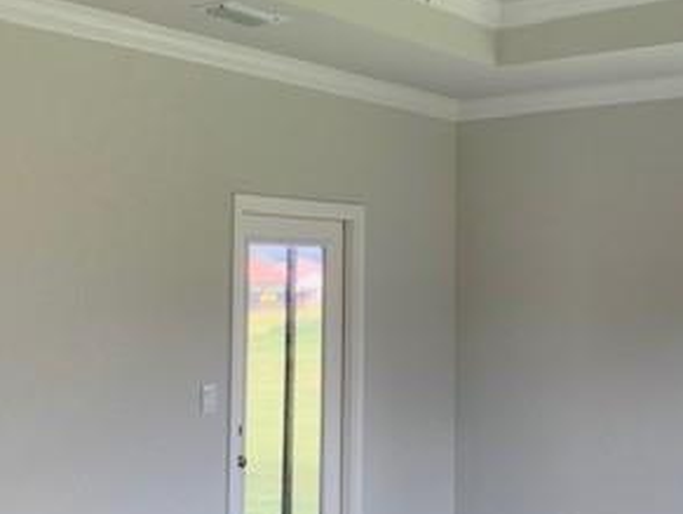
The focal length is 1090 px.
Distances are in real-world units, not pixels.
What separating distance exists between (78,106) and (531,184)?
8.45ft

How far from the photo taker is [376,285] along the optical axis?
5.72 meters

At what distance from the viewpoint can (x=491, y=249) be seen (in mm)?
6094

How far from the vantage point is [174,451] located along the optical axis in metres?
4.73

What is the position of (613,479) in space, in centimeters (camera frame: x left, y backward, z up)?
(-141, -555, -115)

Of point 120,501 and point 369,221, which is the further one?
point 369,221

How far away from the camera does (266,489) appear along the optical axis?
5227 millimetres

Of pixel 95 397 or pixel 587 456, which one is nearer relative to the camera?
pixel 95 397

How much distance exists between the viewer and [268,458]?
17.2 ft

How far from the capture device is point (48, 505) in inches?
169

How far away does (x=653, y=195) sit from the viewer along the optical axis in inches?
215

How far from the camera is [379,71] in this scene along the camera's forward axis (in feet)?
17.6

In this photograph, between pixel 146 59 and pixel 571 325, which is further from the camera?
pixel 571 325

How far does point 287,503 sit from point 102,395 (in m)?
1.27

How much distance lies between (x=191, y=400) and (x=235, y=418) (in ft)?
0.90

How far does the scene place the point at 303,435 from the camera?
5424mm

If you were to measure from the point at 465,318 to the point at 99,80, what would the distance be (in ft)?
8.56

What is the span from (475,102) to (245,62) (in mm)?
1608

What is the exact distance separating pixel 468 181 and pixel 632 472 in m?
1.86

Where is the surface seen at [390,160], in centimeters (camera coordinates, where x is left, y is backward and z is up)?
(-27, -582, 52)

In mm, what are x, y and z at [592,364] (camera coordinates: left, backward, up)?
(-1324, -5657, -572)
